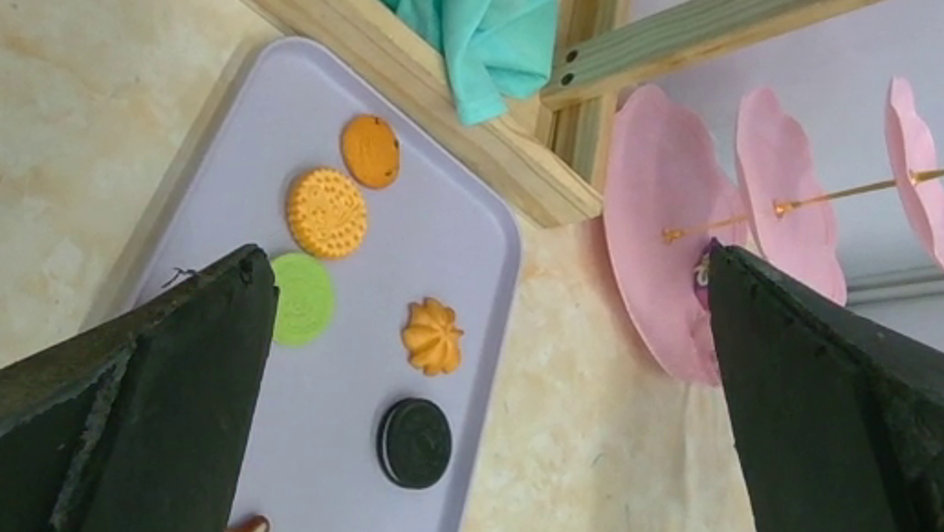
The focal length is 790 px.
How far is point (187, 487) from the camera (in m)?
0.105
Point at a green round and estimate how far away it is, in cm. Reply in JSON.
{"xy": [307, 294], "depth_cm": 39.7}
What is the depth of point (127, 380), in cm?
8.7
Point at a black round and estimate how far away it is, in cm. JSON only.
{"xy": [415, 426], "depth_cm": 42.3}
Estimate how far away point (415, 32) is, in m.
0.461
